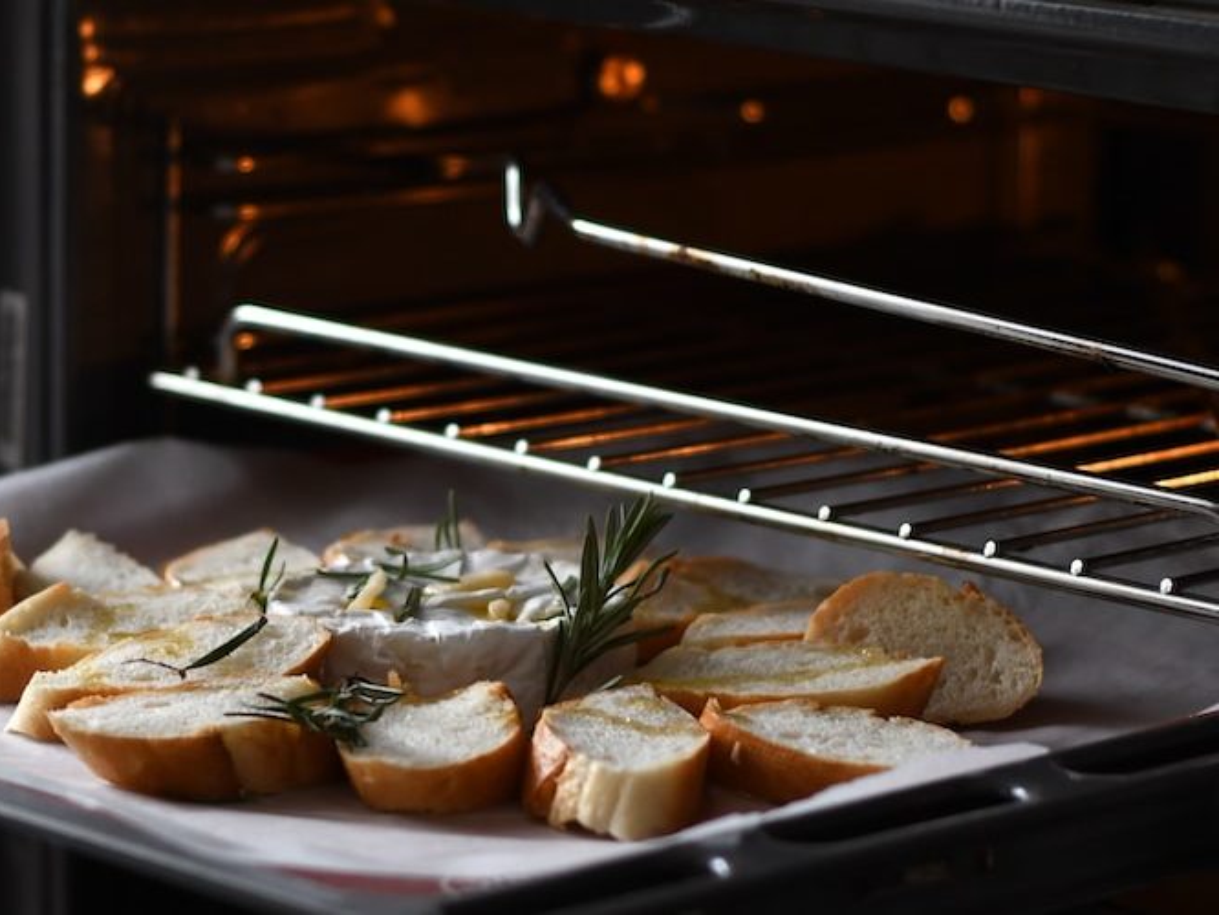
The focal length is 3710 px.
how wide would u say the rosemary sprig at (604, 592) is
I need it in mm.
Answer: 37 mm.
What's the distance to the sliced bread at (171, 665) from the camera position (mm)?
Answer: 1087 mm.
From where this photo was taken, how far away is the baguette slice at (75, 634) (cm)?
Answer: 113.5 cm.
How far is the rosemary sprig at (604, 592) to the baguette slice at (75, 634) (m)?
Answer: 0.167 m.
